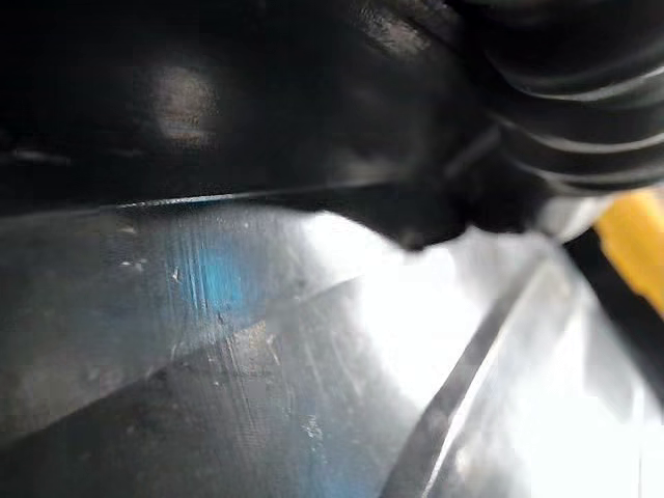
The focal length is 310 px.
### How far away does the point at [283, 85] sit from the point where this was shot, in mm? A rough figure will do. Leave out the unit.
92

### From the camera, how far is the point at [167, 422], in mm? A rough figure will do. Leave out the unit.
80

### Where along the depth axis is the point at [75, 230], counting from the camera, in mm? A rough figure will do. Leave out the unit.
91

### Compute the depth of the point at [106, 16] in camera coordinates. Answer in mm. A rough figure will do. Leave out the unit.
65

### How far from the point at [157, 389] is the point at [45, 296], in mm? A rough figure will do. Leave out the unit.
37

